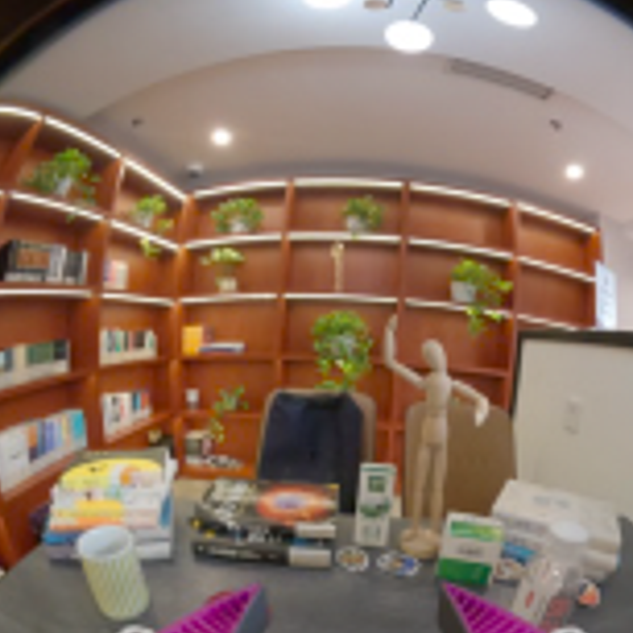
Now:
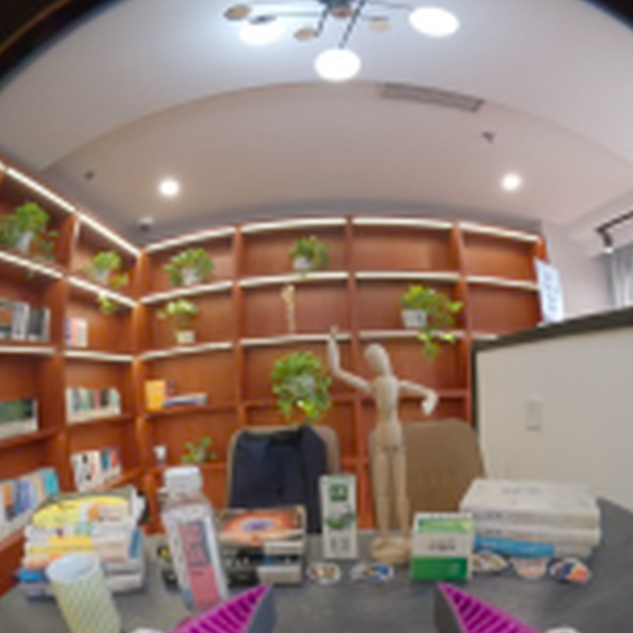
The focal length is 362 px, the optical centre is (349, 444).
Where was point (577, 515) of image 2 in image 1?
[599, 537]
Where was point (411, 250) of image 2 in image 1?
[466, 223]
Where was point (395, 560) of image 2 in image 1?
[422, 555]
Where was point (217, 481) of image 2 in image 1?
[247, 433]
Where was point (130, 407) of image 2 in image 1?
[165, 350]
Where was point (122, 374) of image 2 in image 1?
[159, 317]
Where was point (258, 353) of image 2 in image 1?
[301, 307]
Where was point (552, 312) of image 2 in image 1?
[603, 314]
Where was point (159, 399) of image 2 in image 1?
[196, 344]
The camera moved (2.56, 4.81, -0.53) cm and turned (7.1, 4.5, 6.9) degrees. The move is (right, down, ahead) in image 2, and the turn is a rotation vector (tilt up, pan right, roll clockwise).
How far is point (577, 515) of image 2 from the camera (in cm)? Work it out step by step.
Match in image 1: (599, 537)
Lens distortion: too large to triangulate
Estimated depth ≈ 45.5 cm
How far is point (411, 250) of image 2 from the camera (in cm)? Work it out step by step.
Match in image 1: (466, 223)
Lens distortion: too large to triangulate
Estimated depth ≈ 235.1 cm
